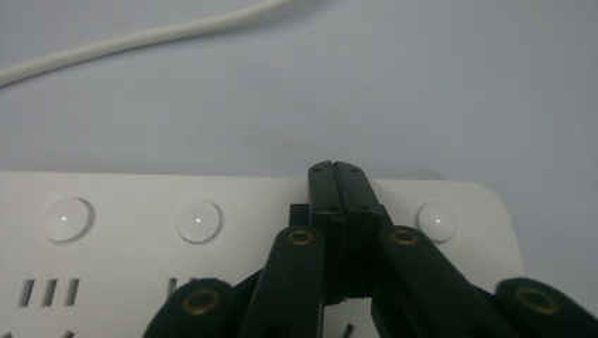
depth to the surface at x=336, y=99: 17 centimetres
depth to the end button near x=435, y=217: 11 centimetres
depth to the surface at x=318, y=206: 8 centimetres
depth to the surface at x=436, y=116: 17 centimetres
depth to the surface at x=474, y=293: 5 centimetres
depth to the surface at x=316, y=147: 16 centimetres
